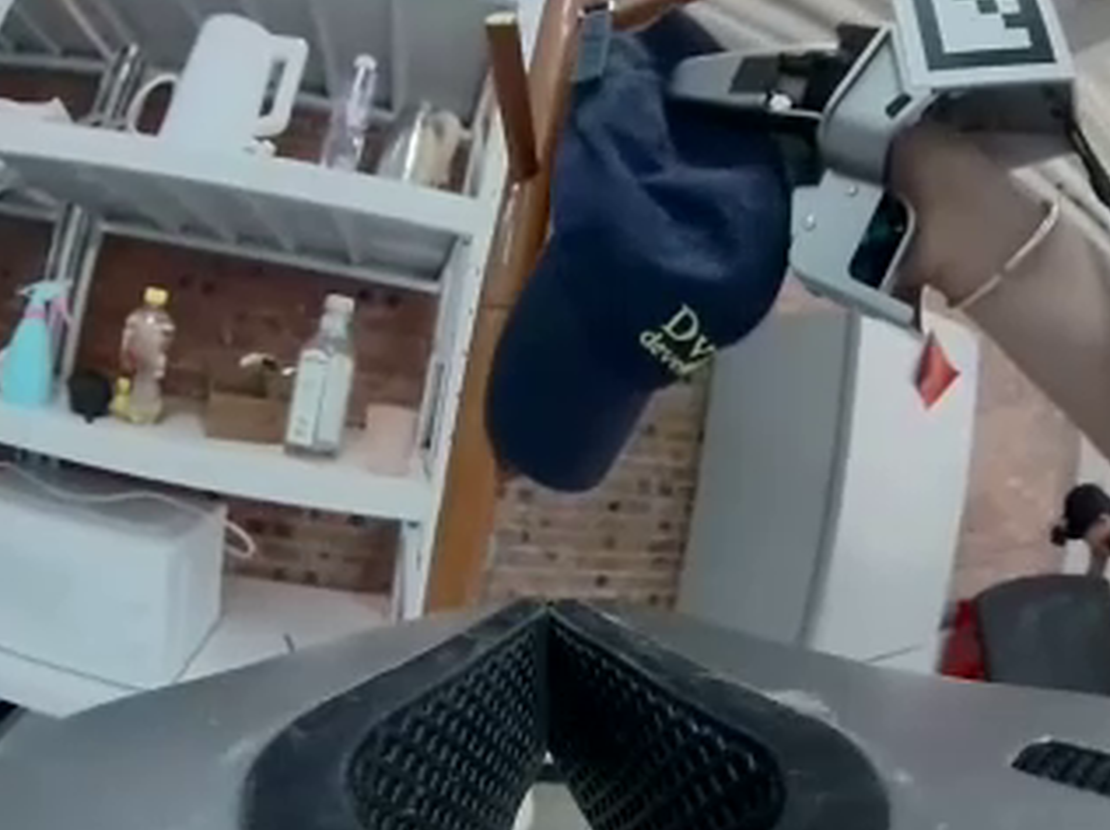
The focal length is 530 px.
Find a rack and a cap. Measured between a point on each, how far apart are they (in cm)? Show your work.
Rack: pixel (530, 204), depth: about 29.6 cm
Cap: pixel (628, 288), depth: about 22.8 cm
Offset in the image plane: about 7.0 cm
Depth offset = 29.6 - 22.8 = 6.8 cm
Straight-line distance = sqrt(offset in the image plane^2 + depth offset^2) = sqrt(7.0^2 + 6.8^2) = 9.8 cm
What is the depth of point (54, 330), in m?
0.661
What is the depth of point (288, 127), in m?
1.289
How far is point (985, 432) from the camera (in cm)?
199.8
